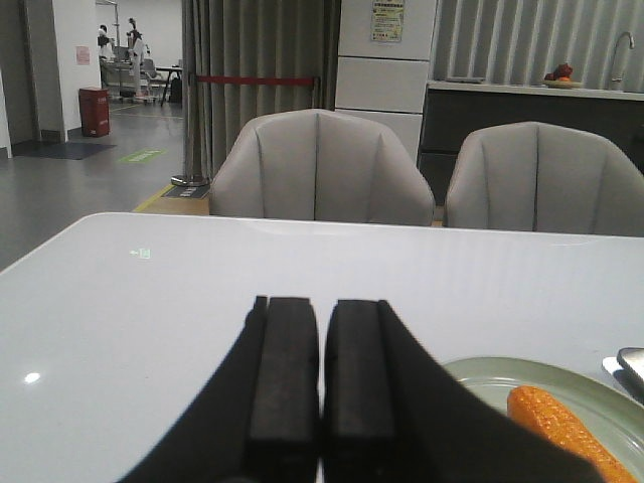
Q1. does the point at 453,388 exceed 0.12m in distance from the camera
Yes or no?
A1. No

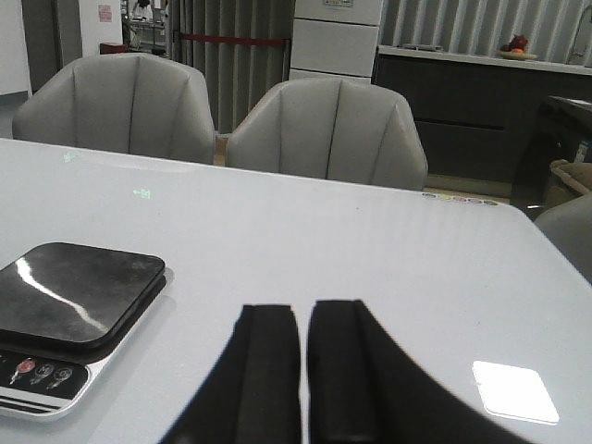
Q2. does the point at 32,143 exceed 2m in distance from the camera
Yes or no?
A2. No

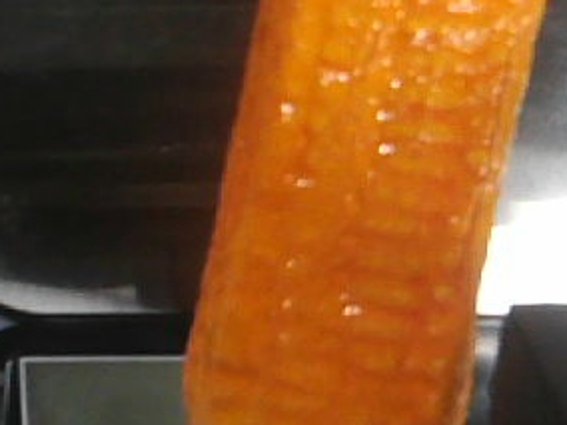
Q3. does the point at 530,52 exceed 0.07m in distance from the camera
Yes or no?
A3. Yes

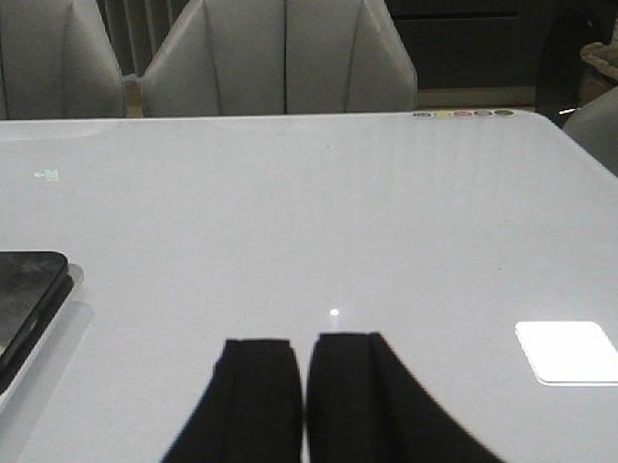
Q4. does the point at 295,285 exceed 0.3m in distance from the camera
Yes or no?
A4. Yes

